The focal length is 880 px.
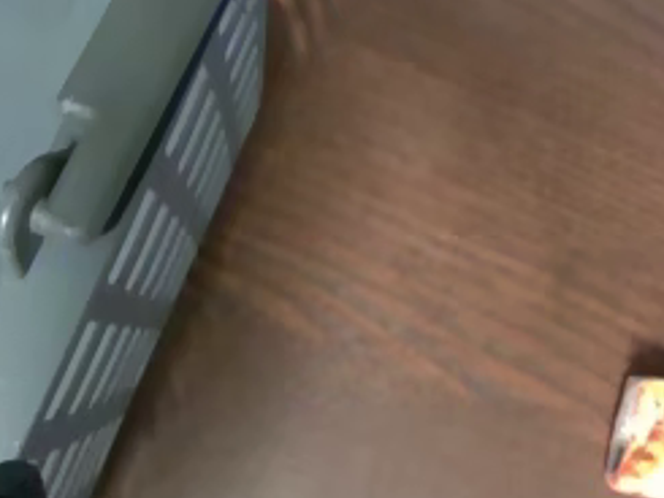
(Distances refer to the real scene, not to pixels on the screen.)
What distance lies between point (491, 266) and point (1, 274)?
30.3cm

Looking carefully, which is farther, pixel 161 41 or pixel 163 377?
pixel 163 377

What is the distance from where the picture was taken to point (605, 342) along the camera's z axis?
1.368 ft

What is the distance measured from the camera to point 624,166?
43.0cm

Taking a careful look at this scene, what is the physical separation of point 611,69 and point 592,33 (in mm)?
21

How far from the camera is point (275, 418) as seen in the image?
16.49 inches

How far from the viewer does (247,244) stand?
432 millimetres

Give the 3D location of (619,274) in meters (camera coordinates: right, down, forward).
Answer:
(0.142, 0.013, 0.421)

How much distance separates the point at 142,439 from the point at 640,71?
303 mm

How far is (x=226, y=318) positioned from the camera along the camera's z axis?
16.80 inches

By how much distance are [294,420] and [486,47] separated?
0.681 ft

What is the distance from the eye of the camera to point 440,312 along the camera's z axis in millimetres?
423

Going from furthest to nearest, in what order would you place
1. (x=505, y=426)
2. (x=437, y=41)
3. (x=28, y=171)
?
(x=437, y=41) → (x=505, y=426) → (x=28, y=171)

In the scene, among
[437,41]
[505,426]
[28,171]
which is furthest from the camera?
[437,41]

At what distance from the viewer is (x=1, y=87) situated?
0.423 metres

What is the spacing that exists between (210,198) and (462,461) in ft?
0.548

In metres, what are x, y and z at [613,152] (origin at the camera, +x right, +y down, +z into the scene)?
(0.143, -0.049, 0.431)

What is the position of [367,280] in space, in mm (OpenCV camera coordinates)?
(18, 15, 427)

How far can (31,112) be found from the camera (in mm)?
421

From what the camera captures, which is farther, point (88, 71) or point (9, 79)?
point (9, 79)

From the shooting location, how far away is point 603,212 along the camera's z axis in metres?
0.426

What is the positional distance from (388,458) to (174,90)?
0.959 ft

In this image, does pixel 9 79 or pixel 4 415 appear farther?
pixel 9 79
